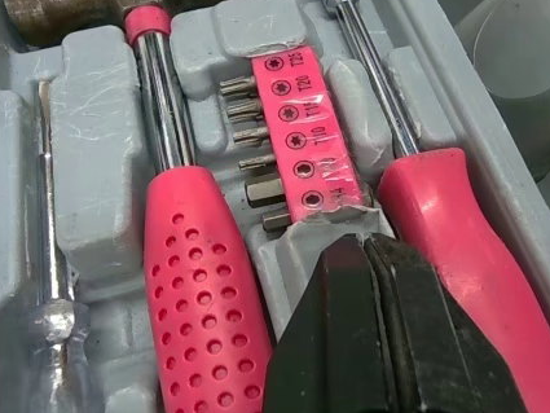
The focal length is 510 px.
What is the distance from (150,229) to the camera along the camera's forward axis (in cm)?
10.2

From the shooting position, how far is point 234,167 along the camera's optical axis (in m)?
0.117

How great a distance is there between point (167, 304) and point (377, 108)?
6.4 cm

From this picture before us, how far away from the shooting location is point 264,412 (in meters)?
0.060

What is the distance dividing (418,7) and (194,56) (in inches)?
2.28

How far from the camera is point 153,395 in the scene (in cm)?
9.9

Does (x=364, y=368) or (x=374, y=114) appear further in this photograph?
(x=374, y=114)

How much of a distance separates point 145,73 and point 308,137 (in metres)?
0.044

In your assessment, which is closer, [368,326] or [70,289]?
[368,326]

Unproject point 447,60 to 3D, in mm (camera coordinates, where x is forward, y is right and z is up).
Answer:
(118, 41, 35)

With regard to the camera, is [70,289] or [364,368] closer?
[364,368]

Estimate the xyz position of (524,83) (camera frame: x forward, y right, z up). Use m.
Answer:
(0.226, 0.116, 0.057)

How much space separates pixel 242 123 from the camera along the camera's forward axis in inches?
4.76

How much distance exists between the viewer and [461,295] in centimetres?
9.0

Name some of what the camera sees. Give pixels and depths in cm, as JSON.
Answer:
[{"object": "long pink-handled screwdriver", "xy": [422, 185], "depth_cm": 10.1}, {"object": "hammer", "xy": [170, 172], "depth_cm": 10.7}]

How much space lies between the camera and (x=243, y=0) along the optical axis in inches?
5.09

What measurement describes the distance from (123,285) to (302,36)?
0.070m

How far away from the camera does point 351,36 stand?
0.128 m
